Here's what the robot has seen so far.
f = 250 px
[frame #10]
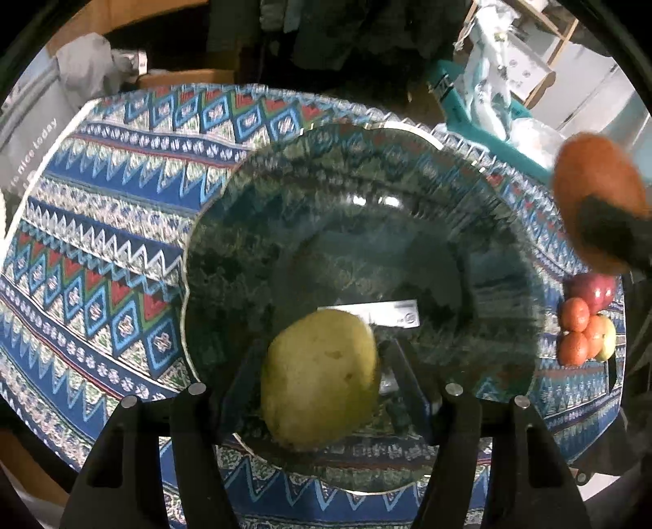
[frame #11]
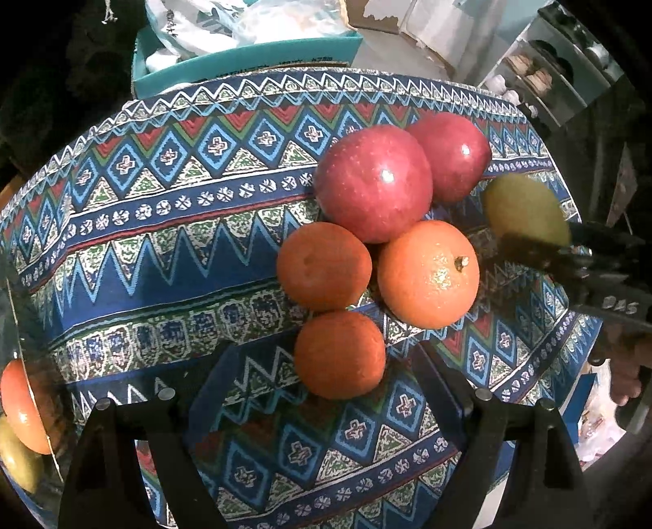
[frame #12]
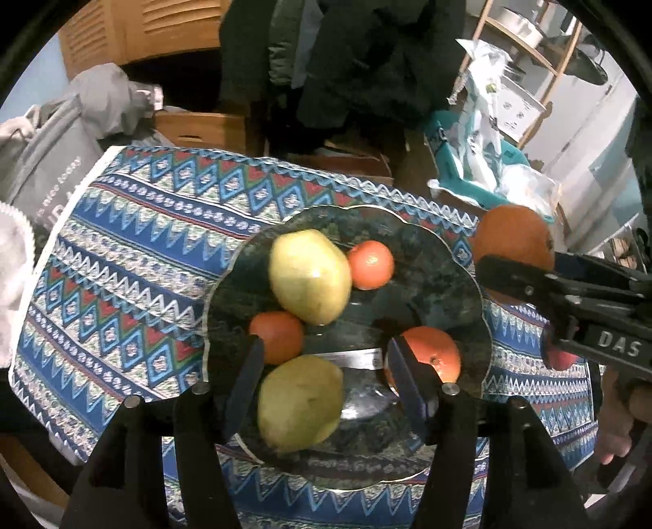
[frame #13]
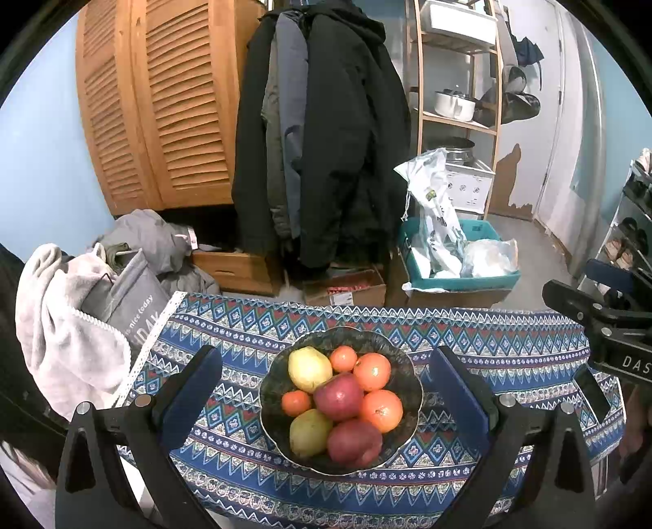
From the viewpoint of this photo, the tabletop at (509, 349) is 39.4 centimeters away.
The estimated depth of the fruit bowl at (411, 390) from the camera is 32.8 centimeters.
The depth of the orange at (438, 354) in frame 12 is 17.5 centimeters.
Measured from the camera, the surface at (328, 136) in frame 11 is 17.5 centimeters away.
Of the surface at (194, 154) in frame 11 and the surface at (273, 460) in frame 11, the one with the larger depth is the surface at (194, 154) in frame 11.
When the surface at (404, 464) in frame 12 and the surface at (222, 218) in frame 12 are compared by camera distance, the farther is the surface at (222, 218) in frame 12.
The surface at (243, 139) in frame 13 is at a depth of 53.8 centimeters.
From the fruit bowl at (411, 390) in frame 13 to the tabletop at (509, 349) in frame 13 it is 26.2 centimeters.
